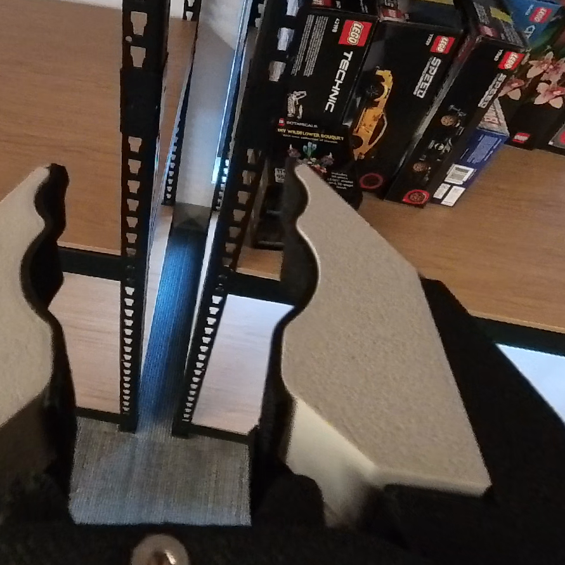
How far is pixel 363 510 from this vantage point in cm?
7.3

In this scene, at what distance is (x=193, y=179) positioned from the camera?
53.30 inches

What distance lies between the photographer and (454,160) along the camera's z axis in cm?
72.0

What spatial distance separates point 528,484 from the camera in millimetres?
72

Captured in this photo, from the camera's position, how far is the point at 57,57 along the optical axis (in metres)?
0.803

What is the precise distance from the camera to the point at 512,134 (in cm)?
91.3

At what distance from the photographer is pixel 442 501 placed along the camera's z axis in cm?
6.9

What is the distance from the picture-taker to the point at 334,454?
0.235 ft

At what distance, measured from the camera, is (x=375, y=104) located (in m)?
0.659

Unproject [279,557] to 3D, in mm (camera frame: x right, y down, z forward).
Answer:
(-1, 26, 56)
